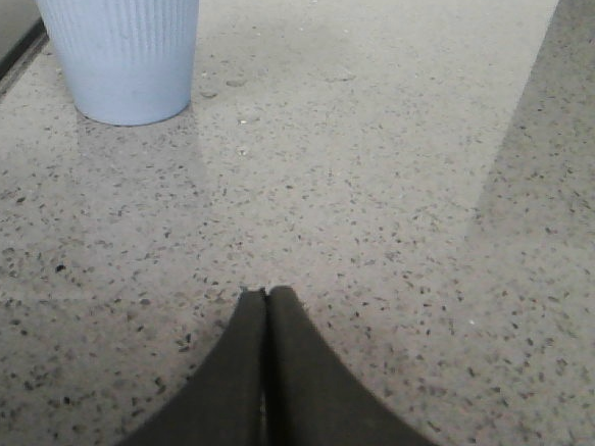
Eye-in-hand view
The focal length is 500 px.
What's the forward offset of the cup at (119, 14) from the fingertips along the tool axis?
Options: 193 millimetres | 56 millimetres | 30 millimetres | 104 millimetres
104 millimetres
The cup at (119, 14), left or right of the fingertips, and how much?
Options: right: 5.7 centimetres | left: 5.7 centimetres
left: 5.7 centimetres
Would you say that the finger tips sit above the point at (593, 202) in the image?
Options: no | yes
no
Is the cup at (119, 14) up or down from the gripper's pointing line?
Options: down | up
up
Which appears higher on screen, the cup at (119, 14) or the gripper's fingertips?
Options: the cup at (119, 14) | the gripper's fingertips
the cup at (119, 14)
